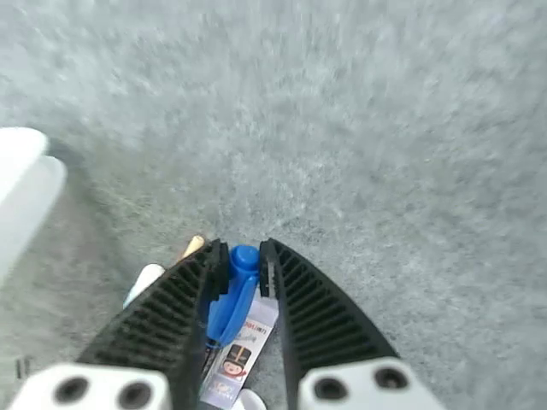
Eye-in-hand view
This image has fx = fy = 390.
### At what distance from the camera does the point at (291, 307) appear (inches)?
4 inches.

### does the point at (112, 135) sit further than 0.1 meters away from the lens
Yes.

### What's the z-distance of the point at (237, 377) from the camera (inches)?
7 inches.

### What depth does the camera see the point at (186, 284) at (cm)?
11 centimeters.

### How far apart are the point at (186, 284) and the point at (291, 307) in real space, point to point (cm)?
3 centimeters.

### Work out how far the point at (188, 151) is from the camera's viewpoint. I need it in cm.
17 centimeters.

